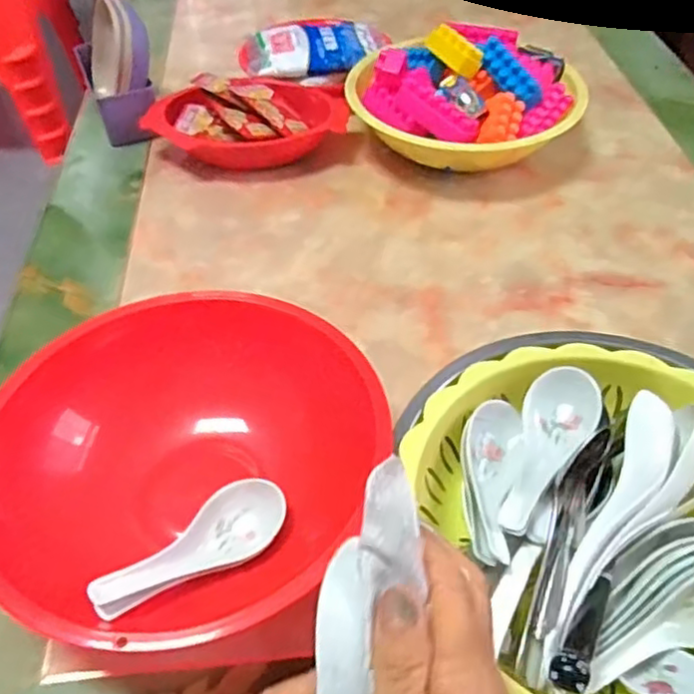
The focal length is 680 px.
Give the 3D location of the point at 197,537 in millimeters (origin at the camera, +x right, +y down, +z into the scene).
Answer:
(-93, 120, 427)

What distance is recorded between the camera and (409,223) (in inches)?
26.55

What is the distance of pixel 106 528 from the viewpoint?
1.376ft

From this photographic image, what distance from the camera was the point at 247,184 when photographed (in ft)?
2.39

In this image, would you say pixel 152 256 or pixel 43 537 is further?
pixel 152 256

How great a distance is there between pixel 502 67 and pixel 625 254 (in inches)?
9.31

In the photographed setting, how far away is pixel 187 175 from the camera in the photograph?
742 mm

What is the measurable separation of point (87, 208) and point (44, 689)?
473 millimetres

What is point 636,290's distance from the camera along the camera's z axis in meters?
0.60

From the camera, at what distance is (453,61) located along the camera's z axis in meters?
0.71

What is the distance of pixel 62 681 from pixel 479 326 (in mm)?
393

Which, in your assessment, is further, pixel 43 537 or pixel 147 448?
pixel 147 448

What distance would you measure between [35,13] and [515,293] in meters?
1.39

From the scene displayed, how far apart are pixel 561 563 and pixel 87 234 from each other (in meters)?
0.54

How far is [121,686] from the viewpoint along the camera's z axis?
390 mm

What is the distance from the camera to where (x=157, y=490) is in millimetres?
447

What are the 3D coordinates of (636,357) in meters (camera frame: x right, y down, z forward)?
(0.196, 0.007, 0.460)

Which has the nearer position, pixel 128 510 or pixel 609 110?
pixel 128 510

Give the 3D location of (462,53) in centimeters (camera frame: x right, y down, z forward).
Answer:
(11.9, -30.3, 70.4)

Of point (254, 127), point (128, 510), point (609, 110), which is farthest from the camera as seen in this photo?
point (609, 110)

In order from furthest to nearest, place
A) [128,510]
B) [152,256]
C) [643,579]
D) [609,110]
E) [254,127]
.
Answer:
[609,110] > [254,127] > [152,256] > [128,510] > [643,579]

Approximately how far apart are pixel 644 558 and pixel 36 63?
1617 mm

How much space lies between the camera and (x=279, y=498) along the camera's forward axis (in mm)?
441
